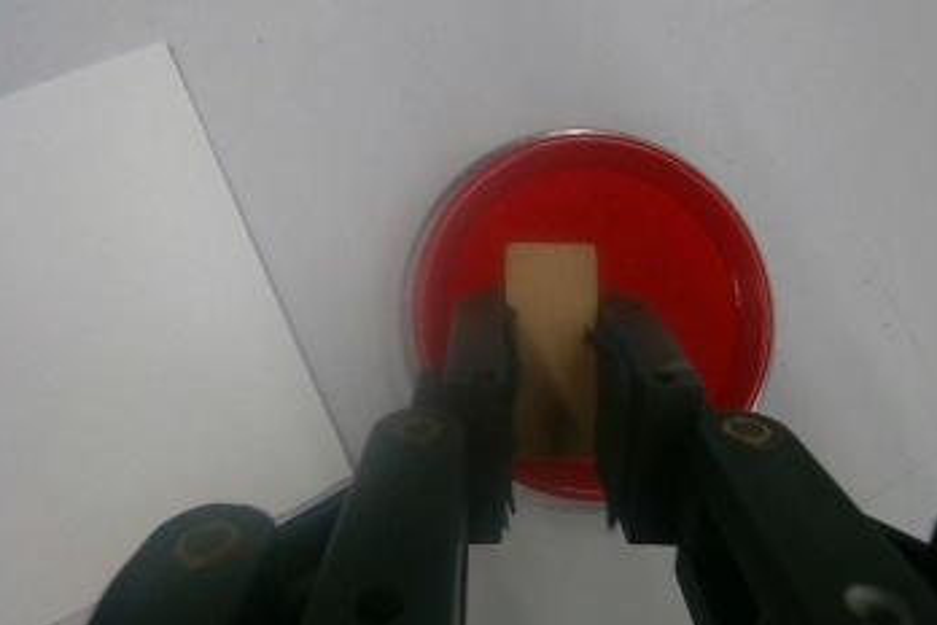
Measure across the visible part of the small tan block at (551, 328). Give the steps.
Physical size ≈ 3.5 cm
Edges: (551, 243), (551, 456)
Size in pixels = 456 - 243 = 213 px
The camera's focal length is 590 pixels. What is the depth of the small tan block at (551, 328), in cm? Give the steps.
Distance = focal length * physical size / size in pixels = 590 * 3.5 / 213 = 9.7 cm
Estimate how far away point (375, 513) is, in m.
0.06
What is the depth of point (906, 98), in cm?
15.1
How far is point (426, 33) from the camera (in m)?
0.14
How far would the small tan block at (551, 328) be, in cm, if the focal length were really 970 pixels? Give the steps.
Distance = focal length * physical size / size in pixels = 970 * 3.5 / 213 = 15.9 cm
